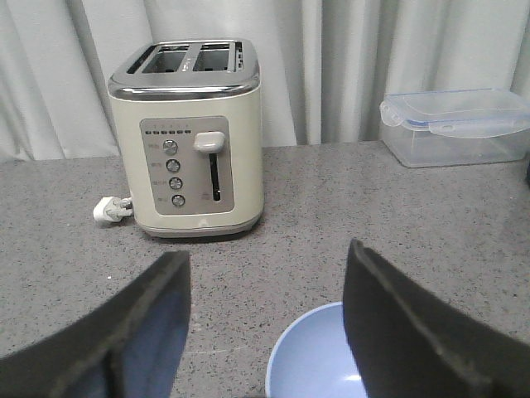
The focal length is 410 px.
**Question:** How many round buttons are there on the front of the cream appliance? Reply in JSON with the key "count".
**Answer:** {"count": 4}

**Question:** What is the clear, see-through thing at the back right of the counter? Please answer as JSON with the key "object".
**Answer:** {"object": "plastic container"}

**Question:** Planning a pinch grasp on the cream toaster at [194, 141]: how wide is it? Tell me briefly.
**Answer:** Probably around 0.141 m.

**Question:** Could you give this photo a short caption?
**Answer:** Toaster and plate on a speckled counter

